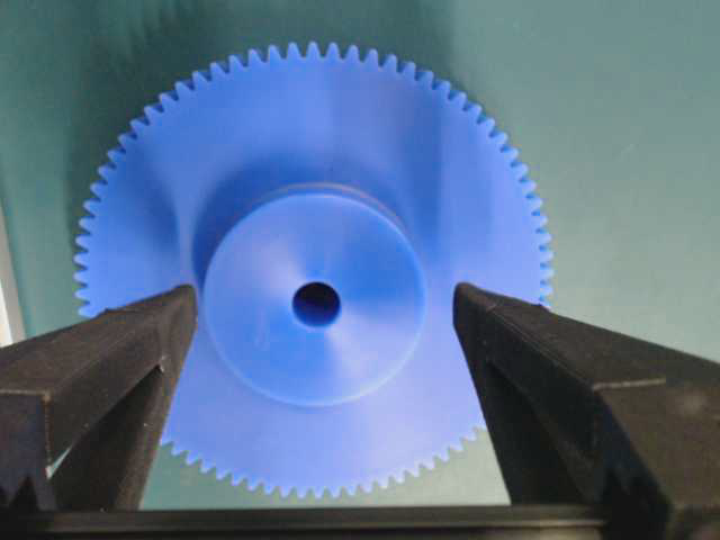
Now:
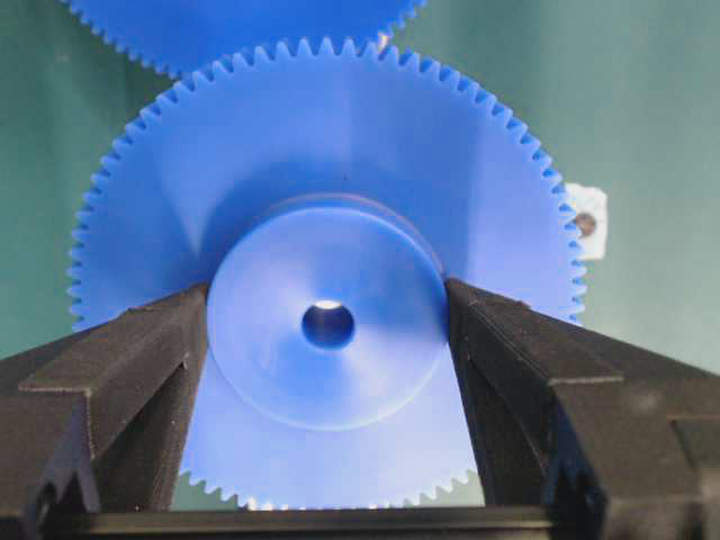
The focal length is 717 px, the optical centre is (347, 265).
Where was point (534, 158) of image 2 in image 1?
moved
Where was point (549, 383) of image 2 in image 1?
on the gripper
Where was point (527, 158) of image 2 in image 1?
moved
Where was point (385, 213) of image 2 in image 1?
moved
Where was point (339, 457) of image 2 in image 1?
out of view
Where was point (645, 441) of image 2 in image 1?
on the gripper
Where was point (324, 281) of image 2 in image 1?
moved
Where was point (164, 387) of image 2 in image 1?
on the gripper
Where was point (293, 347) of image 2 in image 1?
moved
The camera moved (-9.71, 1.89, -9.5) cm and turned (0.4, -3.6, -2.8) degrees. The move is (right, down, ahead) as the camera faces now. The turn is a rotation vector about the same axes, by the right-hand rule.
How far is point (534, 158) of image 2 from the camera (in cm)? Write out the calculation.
Match in image 1: it moved, so can't triangulate
Depth ≈ 16.1 cm
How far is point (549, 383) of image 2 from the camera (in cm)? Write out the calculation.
Match in image 1: it moves with the camera, so can't triangulate
Depth ≈ 9.9 cm
